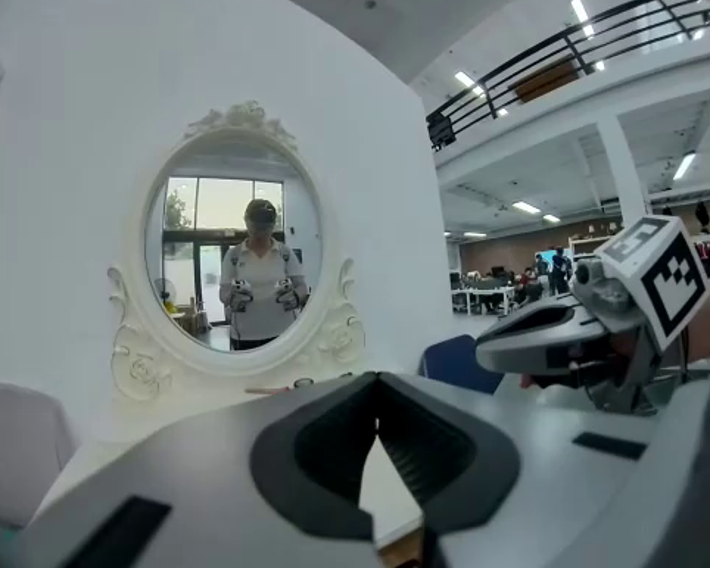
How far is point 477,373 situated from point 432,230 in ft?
2.131

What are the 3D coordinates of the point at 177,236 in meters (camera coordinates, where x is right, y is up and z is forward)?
(-0.433, 0.106, 0.460)

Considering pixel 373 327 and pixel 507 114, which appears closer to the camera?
pixel 373 327

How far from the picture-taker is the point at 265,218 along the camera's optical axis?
1.859 feet

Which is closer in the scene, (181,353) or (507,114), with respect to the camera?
(181,353)

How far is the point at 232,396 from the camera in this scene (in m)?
0.486

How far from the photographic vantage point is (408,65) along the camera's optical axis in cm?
302.3

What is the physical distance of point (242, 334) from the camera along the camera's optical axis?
1.746 ft

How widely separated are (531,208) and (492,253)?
5.774 ft

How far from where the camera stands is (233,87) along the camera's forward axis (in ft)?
1.487

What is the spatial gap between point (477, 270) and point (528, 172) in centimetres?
346.9

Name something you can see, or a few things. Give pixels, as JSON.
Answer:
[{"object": "oval framed mirror", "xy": [246, 255]}]

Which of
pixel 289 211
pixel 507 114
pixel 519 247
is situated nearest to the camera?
pixel 289 211

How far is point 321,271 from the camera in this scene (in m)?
0.618

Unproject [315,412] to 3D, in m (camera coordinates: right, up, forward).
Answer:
(-0.014, -0.046, 0.075)

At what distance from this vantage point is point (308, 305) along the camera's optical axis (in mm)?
602

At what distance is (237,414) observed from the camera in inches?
2.89

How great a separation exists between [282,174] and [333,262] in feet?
0.952
